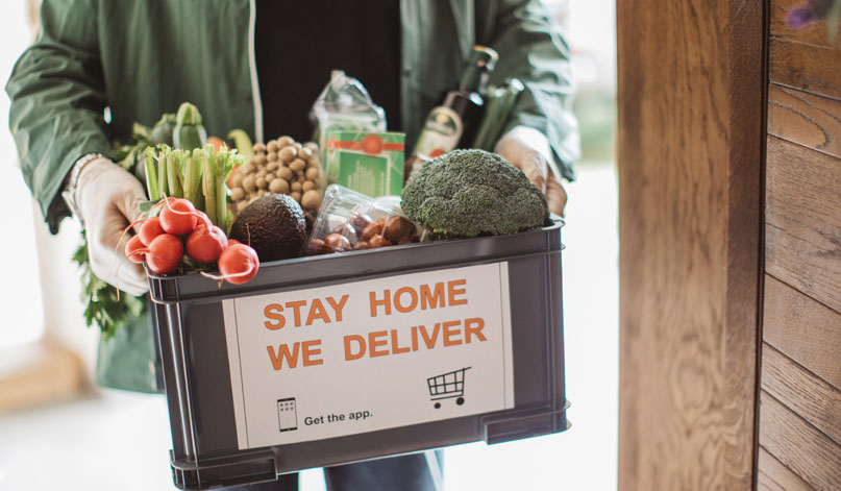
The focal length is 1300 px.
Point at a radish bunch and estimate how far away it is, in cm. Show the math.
Pixel: (191, 241)
Endpoints: (128, 227), (258, 263)
Span in pixels = sqrt((258 - 128)^2 + (263 - 227)^2) = 135 px
Actual span: about 11.8 cm
Depth = focal length * actual span / span in pixels = 1300 * 11.8 / 135 = 113.6 cm
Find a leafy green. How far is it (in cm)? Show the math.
Pixel: (104, 298)
Endpoints: (75, 252), (122, 325)
Span in pixels = sqrt((122 - 75)^2 + (325 - 252)^2) = 87 px
Actual span: about 10.2 cm
Depth = focal length * actual span / span in pixels = 1300 * 10.2 / 87 = 152.4 cm
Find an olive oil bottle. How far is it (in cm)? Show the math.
Pixel: (456, 112)
Endpoints: (407, 174), (493, 50)
Span in pixels = sqrt((493 - 407)^2 + (174 - 50)^2) = 151 px
Actual span: about 17.9 cm
Depth = focal length * actual span / span in pixels = 1300 * 17.9 / 151 = 154.1 cm
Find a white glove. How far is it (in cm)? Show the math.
Pixel: (109, 222)
Endpoints: (99, 158), (123, 290)
Span in pixels = sqrt((123 - 99)^2 + (290 - 158)^2) = 134 px
Actual span: about 13.2 cm
Depth = focal length * actual span / span in pixels = 1300 * 13.2 / 134 = 128.1 cm
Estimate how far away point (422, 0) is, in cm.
157.8
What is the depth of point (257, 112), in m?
1.563
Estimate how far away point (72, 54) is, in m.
1.502
